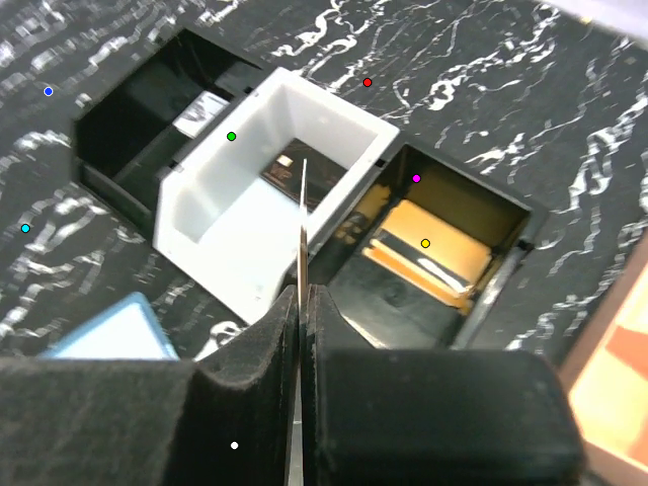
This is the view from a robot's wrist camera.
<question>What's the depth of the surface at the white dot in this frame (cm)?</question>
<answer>4.1 cm</answer>
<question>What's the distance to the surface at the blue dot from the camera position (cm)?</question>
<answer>46.0 cm</answer>
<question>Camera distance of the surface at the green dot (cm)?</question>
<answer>31.8 cm</answer>
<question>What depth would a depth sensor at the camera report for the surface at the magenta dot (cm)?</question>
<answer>32.1 cm</answer>
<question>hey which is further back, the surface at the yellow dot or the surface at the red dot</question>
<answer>The surface at the red dot</answer>
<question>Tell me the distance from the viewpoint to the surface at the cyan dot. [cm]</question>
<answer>38.8 cm</answer>
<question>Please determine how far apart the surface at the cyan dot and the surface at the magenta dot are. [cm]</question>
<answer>37.7 cm</answer>
